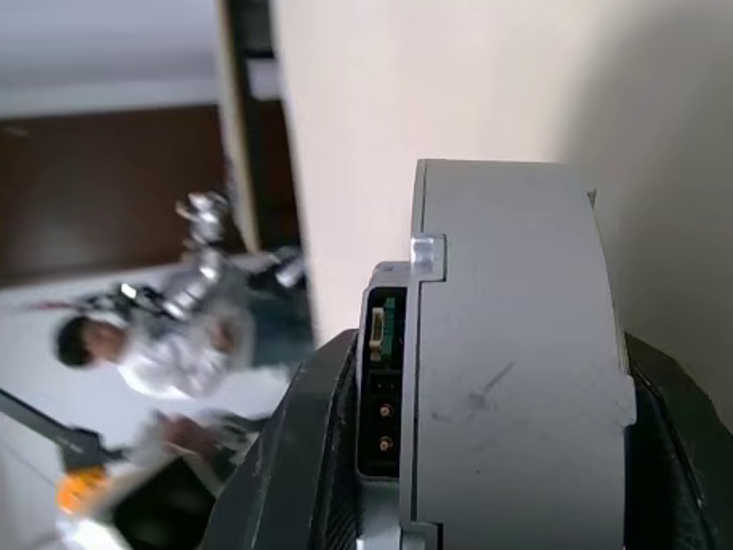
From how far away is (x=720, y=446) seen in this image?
0.065 m

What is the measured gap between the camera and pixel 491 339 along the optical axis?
7.3 centimetres

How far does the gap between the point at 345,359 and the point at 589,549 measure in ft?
0.119

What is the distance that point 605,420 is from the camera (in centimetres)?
6.7

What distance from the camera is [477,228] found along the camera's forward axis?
3.27 inches

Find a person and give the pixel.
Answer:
(156, 340)

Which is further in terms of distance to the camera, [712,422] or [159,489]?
[159,489]

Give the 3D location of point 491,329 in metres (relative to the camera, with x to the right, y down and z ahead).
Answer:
(0.015, 0.006, 0.073)

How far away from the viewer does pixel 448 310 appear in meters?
0.075

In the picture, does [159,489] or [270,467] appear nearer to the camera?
[270,467]

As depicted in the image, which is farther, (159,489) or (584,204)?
(159,489)

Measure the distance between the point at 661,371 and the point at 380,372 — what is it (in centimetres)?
3.5

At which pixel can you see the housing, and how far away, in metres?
[512,401], 0.069 metres

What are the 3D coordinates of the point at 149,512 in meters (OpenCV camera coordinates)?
(-0.074, 0.081, 0.222)

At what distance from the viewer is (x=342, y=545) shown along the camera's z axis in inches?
2.76

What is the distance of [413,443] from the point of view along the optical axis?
69 mm

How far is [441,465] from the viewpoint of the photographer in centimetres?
6.8

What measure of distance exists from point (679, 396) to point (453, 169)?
44mm
